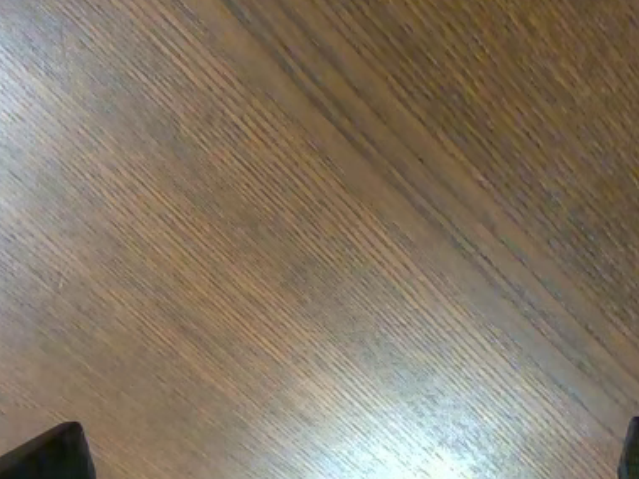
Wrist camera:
1. Has the spot at pixel 91,2 got more than 400 millimetres of space between it and the camera? Return a boolean.
False
2. Camera-to-spot at pixel 113,37 range?
Approx. 172 millimetres.
3. What is the distance between the camera and the spot at pixel 622,152?
Approx. 155 millimetres.
